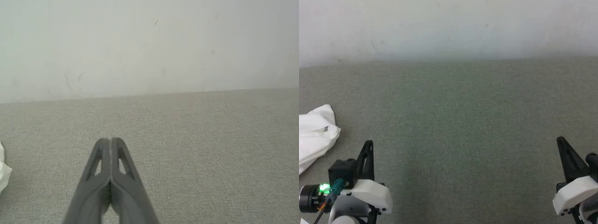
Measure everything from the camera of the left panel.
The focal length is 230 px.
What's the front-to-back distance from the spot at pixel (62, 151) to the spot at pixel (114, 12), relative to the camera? 207 mm
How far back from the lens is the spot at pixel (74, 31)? 538 mm
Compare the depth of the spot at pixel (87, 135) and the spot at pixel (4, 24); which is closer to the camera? the spot at pixel (87, 135)
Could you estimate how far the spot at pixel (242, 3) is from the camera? 570 mm
